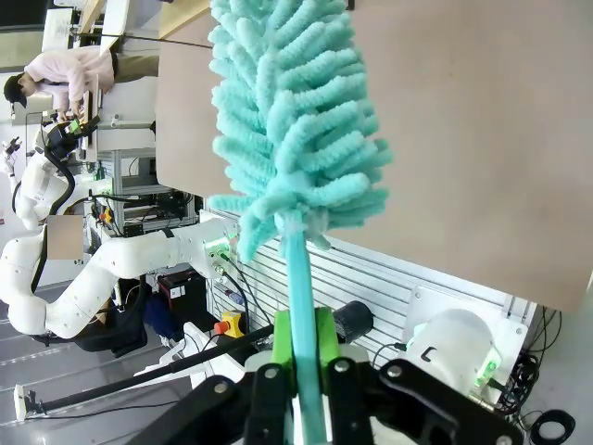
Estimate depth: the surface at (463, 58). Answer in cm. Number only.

35.0

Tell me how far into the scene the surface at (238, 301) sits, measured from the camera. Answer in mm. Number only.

1057

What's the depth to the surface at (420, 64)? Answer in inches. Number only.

15.6

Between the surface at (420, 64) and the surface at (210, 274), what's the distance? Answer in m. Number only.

0.868

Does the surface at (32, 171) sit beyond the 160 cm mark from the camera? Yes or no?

No.

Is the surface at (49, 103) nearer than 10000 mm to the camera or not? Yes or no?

Yes.

